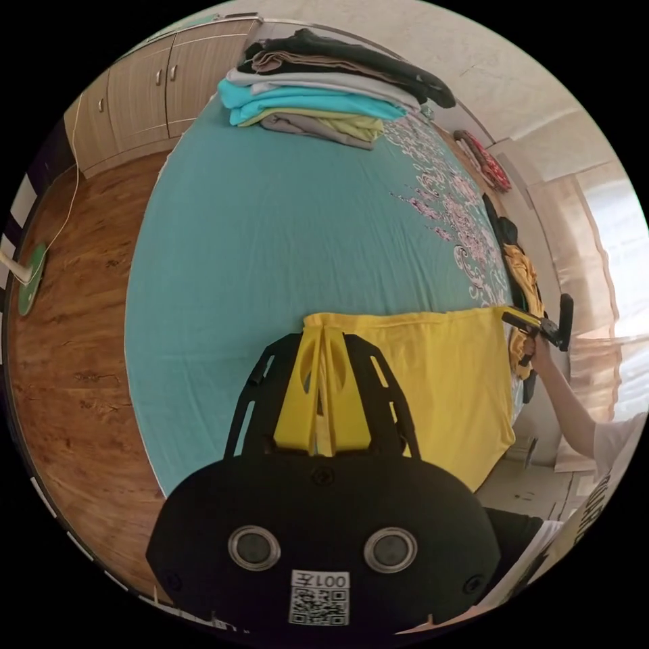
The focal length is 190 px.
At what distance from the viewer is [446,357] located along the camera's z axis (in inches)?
9.59

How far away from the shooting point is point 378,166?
0.901ft

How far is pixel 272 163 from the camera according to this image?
0.189 meters

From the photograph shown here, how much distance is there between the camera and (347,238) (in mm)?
209

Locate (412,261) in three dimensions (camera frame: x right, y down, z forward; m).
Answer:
(0.123, -0.099, 0.249)

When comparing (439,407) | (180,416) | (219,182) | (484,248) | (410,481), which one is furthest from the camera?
(484,248)

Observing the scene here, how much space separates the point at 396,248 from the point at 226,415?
276 millimetres

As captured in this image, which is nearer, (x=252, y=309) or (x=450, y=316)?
(x=252, y=309)

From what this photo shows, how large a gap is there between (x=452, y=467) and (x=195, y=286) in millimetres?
413

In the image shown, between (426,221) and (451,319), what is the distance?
0.187 metres

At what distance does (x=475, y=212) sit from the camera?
17.92 inches

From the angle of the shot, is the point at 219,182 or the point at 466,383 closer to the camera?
the point at 219,182

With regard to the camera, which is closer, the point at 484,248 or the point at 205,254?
the point at 205,254

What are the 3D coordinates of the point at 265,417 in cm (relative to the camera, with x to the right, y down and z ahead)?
(-2.4, 3.4, 6.8)

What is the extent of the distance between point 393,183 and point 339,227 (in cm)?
19.5

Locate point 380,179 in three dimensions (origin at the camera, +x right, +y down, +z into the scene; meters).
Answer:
(0.094, -0.266, 0.265)

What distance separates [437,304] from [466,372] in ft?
0.410

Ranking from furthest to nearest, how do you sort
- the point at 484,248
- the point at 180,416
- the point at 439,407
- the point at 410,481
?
the point at 484,248, the point at 439,407, the point at 180,416, the point at 410,481

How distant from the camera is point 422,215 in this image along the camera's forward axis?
0.291 meters

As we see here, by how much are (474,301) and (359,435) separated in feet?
1.304

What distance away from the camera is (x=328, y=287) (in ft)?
0.617

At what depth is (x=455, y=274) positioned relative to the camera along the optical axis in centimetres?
29.8

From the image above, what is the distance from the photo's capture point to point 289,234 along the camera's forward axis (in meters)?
0.181
